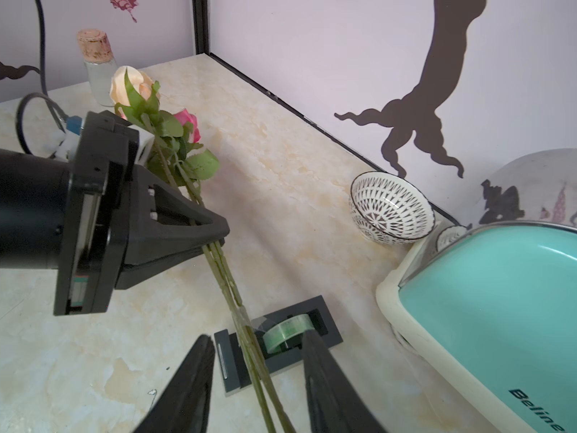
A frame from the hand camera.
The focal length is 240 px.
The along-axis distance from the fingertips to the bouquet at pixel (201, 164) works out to 17 centimetres.
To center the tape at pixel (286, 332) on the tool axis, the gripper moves 2 centimetres to the right and 10 centimetres down.
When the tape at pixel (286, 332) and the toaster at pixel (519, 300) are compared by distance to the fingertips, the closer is the tape.
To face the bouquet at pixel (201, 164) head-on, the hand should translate 6 centimetres to the left and 2 centimetres up.
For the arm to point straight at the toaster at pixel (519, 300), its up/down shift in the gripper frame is 5 centimetres down.
